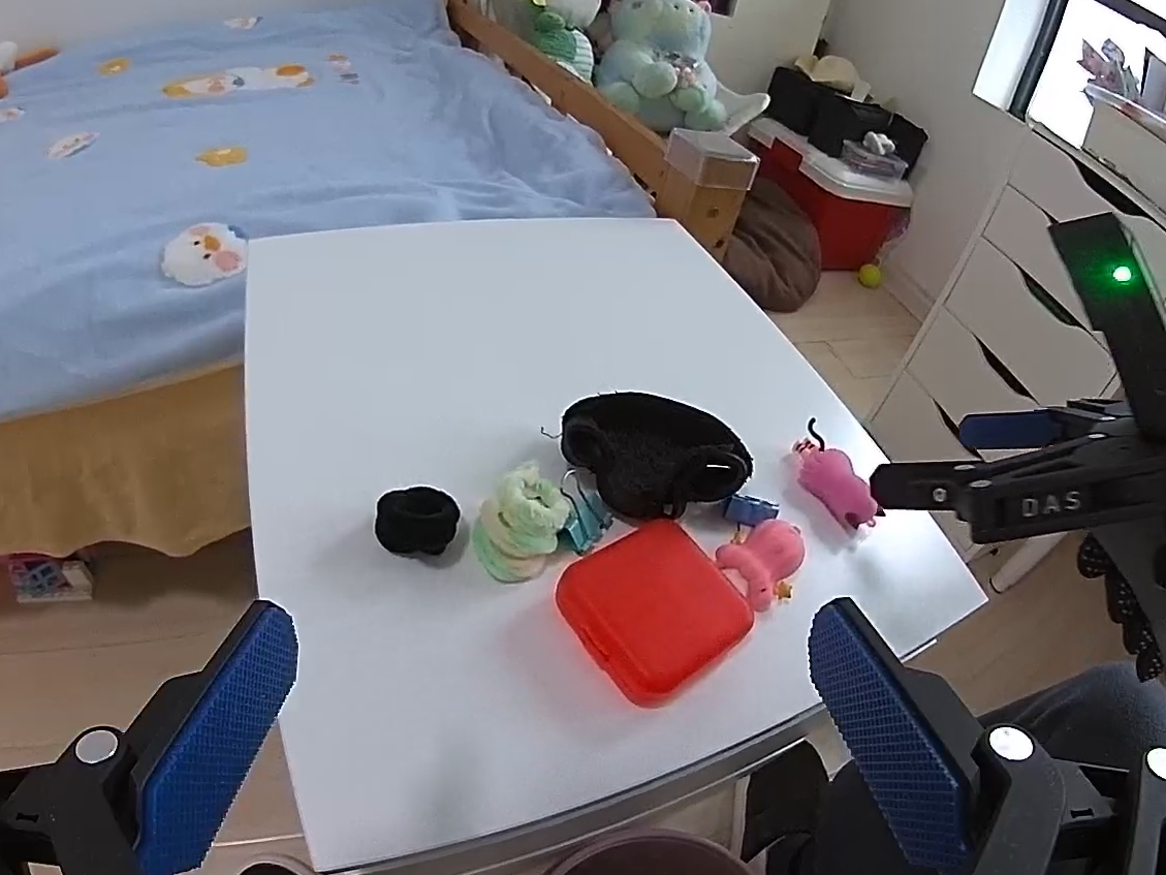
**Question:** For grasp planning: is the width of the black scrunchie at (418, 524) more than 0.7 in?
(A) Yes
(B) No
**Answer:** (A)

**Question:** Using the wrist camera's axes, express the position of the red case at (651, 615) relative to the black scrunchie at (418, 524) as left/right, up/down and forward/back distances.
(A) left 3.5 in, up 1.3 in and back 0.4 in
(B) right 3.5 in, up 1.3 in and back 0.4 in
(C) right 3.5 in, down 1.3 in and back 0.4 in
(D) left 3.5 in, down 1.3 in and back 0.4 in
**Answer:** (C)

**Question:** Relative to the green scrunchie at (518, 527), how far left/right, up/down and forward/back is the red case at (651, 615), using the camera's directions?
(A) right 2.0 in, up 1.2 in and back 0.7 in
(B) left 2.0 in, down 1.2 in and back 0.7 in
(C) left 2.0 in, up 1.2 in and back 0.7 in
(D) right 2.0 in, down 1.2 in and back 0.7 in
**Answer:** (D)

